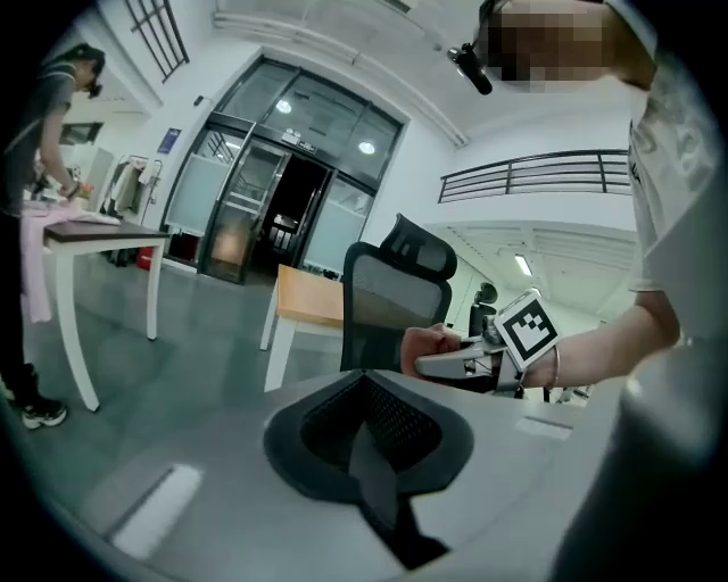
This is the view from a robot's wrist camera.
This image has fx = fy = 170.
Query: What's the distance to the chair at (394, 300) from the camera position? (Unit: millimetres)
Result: 547
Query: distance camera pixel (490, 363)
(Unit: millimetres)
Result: 171
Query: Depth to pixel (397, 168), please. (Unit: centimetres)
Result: 294.1
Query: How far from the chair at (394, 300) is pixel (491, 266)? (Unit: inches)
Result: 230.1
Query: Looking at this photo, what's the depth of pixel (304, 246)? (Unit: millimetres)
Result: 2861
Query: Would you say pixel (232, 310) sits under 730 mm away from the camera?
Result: No.
